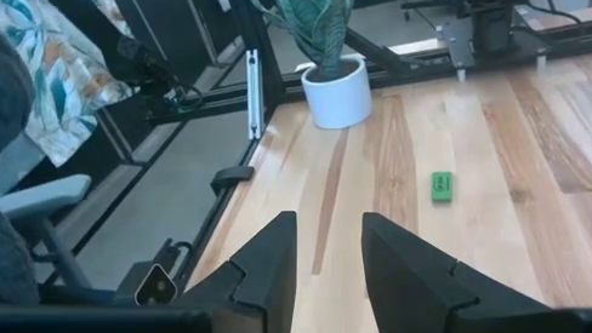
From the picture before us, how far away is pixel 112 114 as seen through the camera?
2505mm

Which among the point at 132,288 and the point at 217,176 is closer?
the point at 132,288

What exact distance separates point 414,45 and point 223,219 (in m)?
0.506

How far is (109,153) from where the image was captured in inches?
97.49

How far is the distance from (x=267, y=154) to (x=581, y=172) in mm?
376

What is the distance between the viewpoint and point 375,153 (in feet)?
1.660

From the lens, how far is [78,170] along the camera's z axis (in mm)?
2244

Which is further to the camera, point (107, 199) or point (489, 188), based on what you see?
point (107, 199)

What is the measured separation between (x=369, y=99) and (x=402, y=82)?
90mm

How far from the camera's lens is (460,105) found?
0.538 metres

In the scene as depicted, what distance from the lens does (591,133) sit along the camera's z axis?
1.387 feet

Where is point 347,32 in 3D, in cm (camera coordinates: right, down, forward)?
(7.8, -20.5, 59.8)

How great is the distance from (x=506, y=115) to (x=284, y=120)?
0.326 meters

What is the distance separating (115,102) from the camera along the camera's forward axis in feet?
8.231

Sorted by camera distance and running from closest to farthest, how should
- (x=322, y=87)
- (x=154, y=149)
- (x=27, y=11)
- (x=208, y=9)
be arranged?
(x=322, y=87) → (x=27, y=11) → (x=154, y=149) → (x=208, y=9)

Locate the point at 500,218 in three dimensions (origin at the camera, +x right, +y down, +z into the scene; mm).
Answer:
(189, 48, 365)

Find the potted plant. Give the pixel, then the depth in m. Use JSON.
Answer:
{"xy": [330, 41], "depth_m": 0.528}

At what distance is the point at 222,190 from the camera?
0.533 meters
